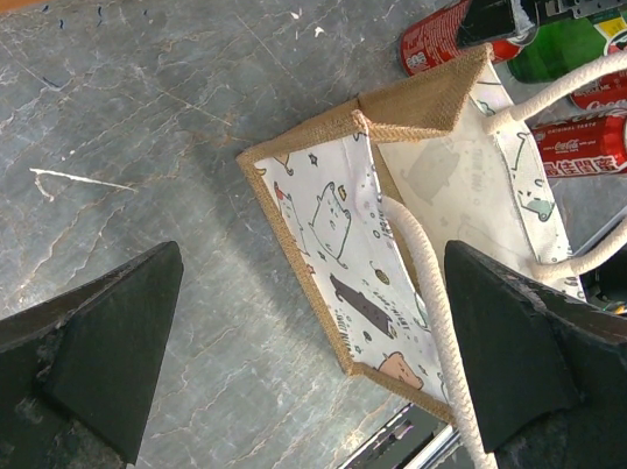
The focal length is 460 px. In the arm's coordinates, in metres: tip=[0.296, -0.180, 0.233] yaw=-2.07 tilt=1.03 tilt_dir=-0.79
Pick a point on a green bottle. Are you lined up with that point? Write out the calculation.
Green bottle: at (570, 43)
Where the gripper would land, going straight down: (188, 238)
Offset right in the image ≈ 0.356 m
Offset up in the image ≈ 0.187 m
Image right, in the arm's axes = (cos(yaw), sin(yaw)) = (cos(-2.07), sin(-2.07)) = (-0.479, -0.878)
Image up, in the arm's axes = (-sin(yaw), cos(yaw)) = (0.878, -0.479)
Move = offset right * image right + offset up * image up = 0.356 * (-0.479, -0.878) + 0.187 * (0.878, -0.479) = (-0.006, -0.402) m
Goal = tip + move = (0.296, -0.180) + (-0.006, -0.402) = (0.290, -0.582) m
Distance to move = sqrt((-0.006)^2 + (-0.402)^2) = 0.402 m
Lined up (within 0.02 m)? 0.402 >= 0.02, so no
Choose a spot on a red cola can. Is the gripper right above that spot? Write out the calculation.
Red cola can: at (430, 38)
Where the gripper would land, going straight down: (188, 238)
Offset right in the image ≈ 0.201 m
Offset up in the image ≈ 0.173 m
Image right, in the arm's axes = (cos(yaw), sin(yaw)) = (cos(-2.07), sin(-2.07)) = (-0.479, -0.878)
Image up, in the arm's axes = (-sin(yaw), cos(yaw)) = (0.878, -0.479)
Move = offset right * image right + offset up * image up = 0.201 * (-0.479, -0.878) + 0.173 * (0.878, -0.479) = (0.056, -0.259) m
Goal = tip + move = (0.296, -0.180) + (0.056, -0.259) = (0.352, -0.439) m
Distance to move = sqrt(0.056^2 + (-0.259)^2) = 0.265 m
Lined up (within 0.02 m)? 0.265 >= 0.02, so no
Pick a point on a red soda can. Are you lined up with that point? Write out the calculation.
Red soda can: at (608, 142)
Where the gripper would land, going straight down: (188, 238)
Offset right in the image ≈ 0.368 m
Offset up in the image ≈ 0.083 m
Image right, in the arm's axes = (cos(yaw), sin(yaw)) = (cos(-2.07), sin(-2.07)) = (-0.479, -0.878)
Image up, in the arm's axes = (-sin(yaw), cos(yaw)) = (0.878, -0.479)
Move = offset right * image right + offset up * image up = 0.368 * (-0.479, -0.878) + 0.083 * (0.878, -0.479) = (-0.103, -0.363) m
Goal = tip + move = (0.296, -0.180) + (-0.103, -0.363) = (0.193, -0.543) m
Distance to move = sqrt((-0.103)^2 + (-0.363)^2) = 0.377 m
Lined up (within 0.02 m)? 0.377 >= 0.02, so no
